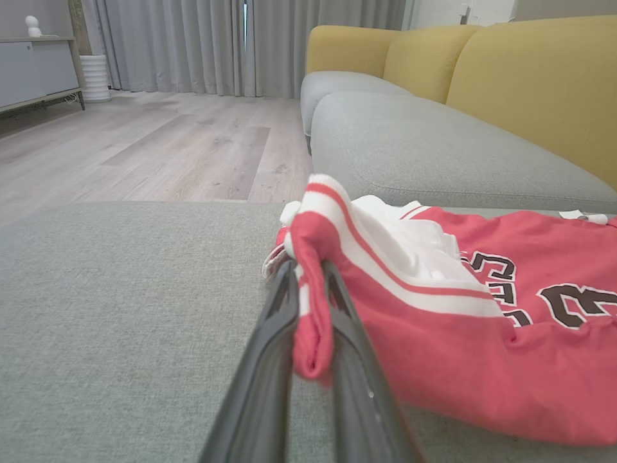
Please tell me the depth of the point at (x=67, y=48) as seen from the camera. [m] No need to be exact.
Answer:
2.2 m, roughly.
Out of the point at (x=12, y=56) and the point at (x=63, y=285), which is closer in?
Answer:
That's the point at (x=63, y=285).
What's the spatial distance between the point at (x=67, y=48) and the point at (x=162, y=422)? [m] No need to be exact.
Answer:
Roughly 2.9 m in a straight line.
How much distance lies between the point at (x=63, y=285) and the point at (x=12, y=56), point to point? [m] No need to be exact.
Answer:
I get 2.3 m.
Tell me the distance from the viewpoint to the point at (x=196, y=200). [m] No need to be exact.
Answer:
About 1.2 m from the camera.
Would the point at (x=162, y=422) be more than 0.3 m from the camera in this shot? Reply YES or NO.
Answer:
NO
